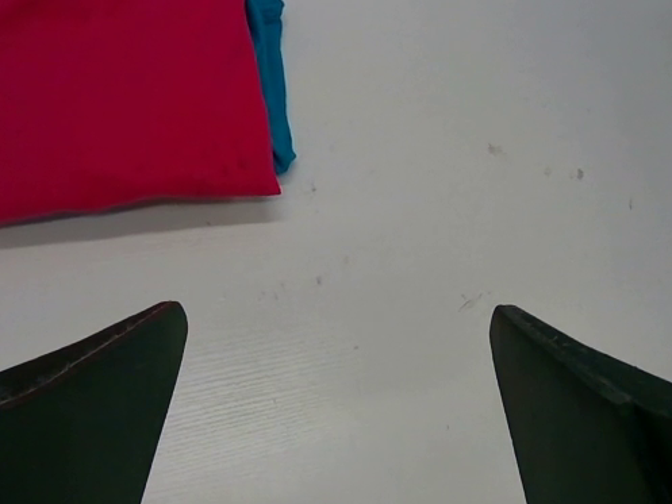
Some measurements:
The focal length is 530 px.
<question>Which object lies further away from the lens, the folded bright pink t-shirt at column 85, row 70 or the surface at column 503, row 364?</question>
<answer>the folded bright pink t-shirt at column 85, row 70</answer>
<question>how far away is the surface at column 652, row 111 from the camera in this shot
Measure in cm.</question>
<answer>approximately 58.7 cm</answer>
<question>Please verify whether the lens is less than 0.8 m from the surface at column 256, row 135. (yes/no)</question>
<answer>yes</answer>
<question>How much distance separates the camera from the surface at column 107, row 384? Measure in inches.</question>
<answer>approximately 4.2 in</answer>
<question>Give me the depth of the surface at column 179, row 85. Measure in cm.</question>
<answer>approximately 39.0 cm</answer>
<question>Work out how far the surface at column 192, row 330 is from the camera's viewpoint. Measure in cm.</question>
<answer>approximately 39.9 cm</answer>
